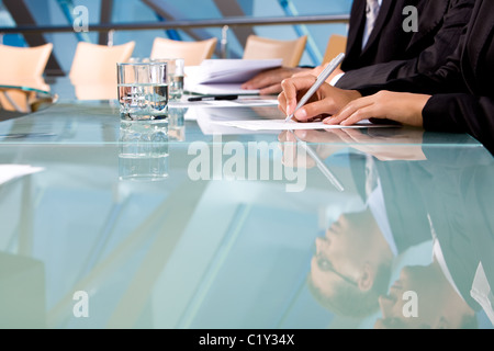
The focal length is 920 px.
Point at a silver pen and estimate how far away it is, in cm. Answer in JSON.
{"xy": [318, 82], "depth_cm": 132.2}
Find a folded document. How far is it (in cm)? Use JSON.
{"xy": [225, 75], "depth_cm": 209.0}
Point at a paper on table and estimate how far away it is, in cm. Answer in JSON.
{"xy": [294, 124], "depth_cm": 132.1}
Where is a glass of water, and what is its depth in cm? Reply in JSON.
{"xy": [143, 90], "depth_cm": 141.3}
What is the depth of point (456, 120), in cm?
121.2
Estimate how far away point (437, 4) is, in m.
1.738
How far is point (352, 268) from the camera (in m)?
0.813
